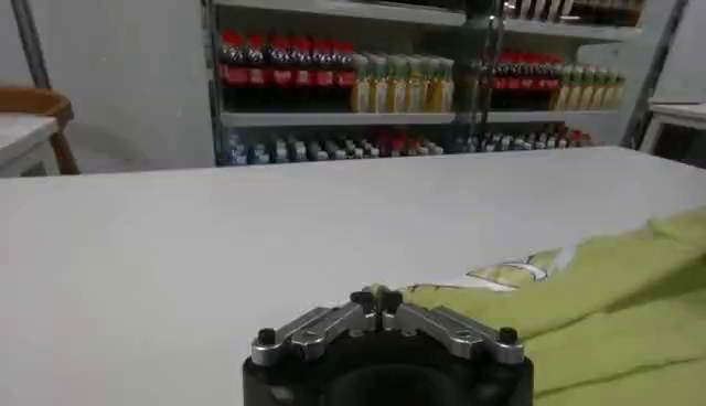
measured distance the spot at (397, 63) to the shirt at (596, 298) ... 47.0 in
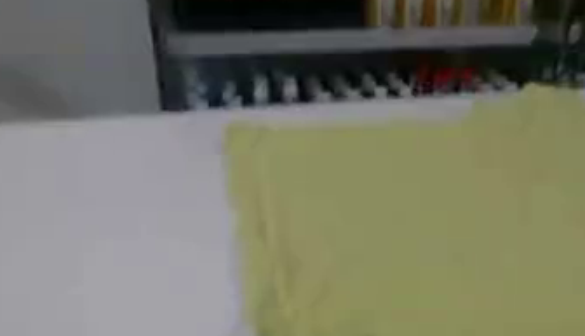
measured distance the spot at (305, 0) to the spot at (538, 185) ... 39.3 in
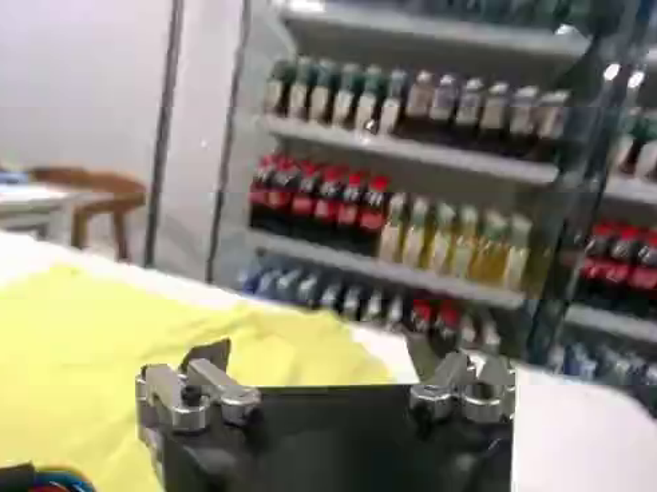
measured distance the shirt at (39, 361) to the spot at (514, 52) ... 50.9 in
